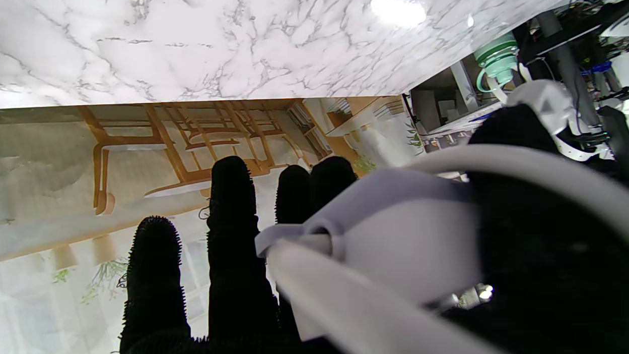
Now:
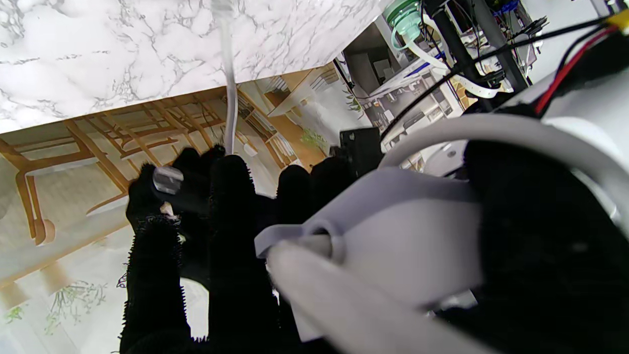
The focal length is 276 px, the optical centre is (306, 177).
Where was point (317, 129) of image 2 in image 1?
[371, 157]
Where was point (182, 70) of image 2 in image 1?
[268, 76]
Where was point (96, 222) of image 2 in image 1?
[152, 204]
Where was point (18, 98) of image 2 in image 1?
[121, 75]
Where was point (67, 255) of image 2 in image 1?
[119, 230]
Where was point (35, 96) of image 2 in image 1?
[136, 76]
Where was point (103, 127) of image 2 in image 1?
[177, 118]
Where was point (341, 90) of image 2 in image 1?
[404, 122]
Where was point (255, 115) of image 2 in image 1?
[314, 132]
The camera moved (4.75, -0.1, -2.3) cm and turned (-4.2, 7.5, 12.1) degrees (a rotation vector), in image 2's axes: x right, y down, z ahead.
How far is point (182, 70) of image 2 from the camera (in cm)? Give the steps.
Match in image 1: (268, 76)
Lens distortion: small
Without the rotation = (268, 76) rotated by (4.2, -7.5, -12.1) degrees = (205, 64)
Shift in x = 205 − 182 = 23 px
Pixels from centre = 205 − 306 = -101 px
Depth = (focal length × move right − pixels from centre × move ahead) / shift = (276 × 4.75 − (-101) × (-2.3)) / 23 = (1311 − 232.3) / 23 = 1078.7 / 23 = 46.9 cm
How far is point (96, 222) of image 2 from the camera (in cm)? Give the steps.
Match in image 1: (152, 204)
Lens distortion: small
Without the rotation = (152, 204) rotated by (4.2, -7.5, -12.1) degrees = (111, 223)
Shift in x = 111 − 96 = 15 px
Pixels from centre = 111 − 306 = -195 px
Depth = (focal length × move right − pixels from centre × move ahead) / shift = (276 × 4.75 − (-195) × (-2.3)) / 15 = (1311 − 448.5) / 15 = 862.5 / 15 = 57.5 cm
